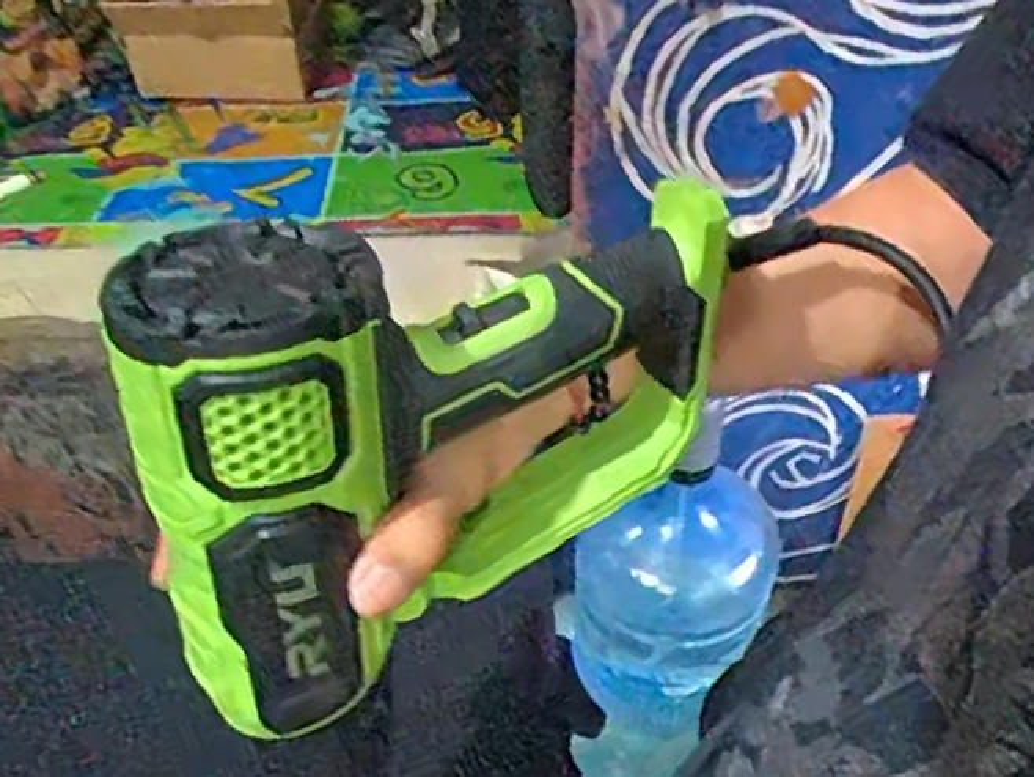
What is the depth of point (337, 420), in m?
0.283
